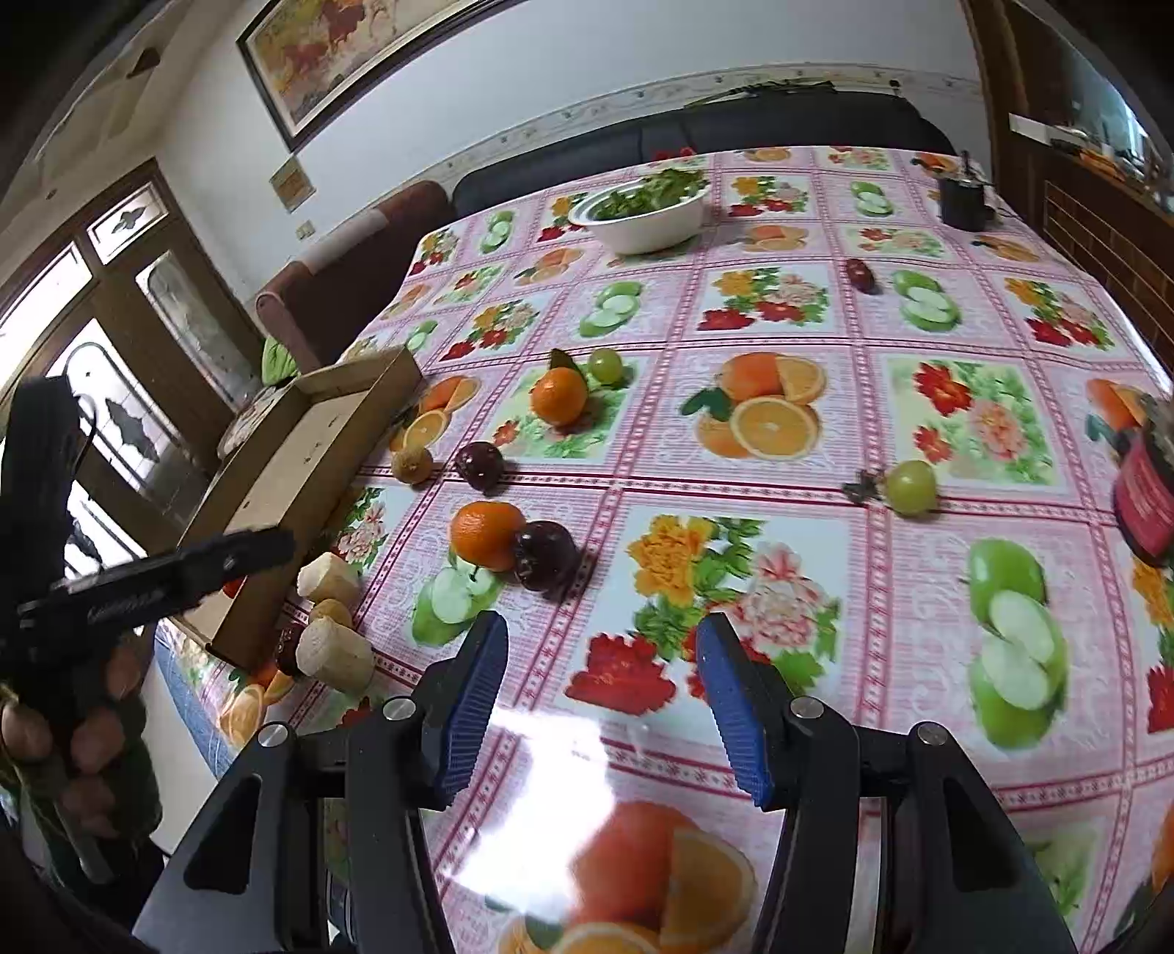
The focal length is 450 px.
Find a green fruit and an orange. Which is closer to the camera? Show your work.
Green fruit: pixel (910, 485), depth ≈ 14.9 cm
Orange: pixel (483, 528), depth ≈ 19.1 cm
Depths: 14.9 < 19.1
Closer to the camera: green fruit
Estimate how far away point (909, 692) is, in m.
0.12
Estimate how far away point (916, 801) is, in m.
0.05
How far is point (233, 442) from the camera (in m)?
1.87
